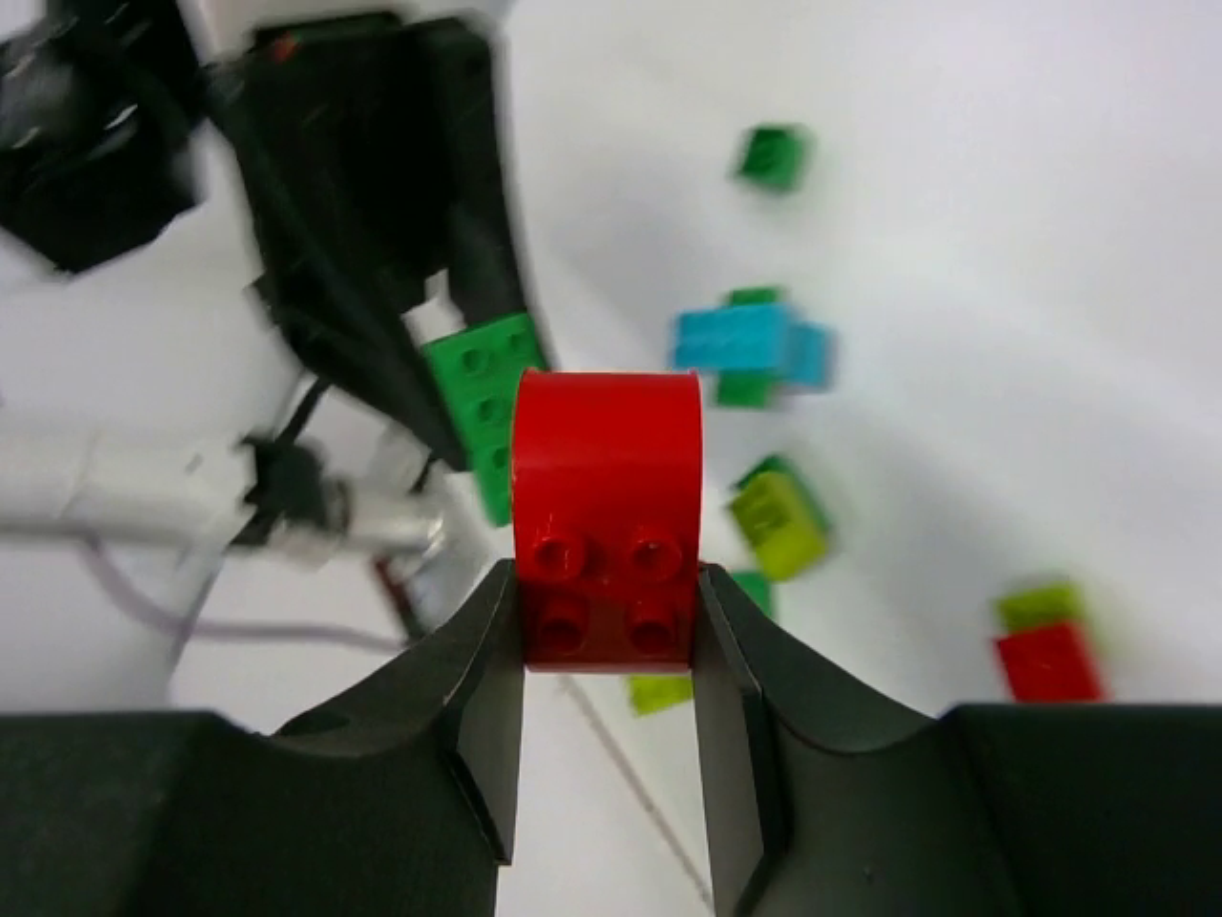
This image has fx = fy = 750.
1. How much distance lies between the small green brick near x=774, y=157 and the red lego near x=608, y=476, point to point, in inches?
14.1 in
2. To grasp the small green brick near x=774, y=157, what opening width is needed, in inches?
roughly 1.4 in
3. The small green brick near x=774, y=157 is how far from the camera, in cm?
I'd estimate 42.2 cm.
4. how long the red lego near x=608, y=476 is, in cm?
around 5.2 cm
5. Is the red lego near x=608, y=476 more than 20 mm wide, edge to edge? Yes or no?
Yes
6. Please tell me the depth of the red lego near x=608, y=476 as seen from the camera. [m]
Approximately 0.121 m.
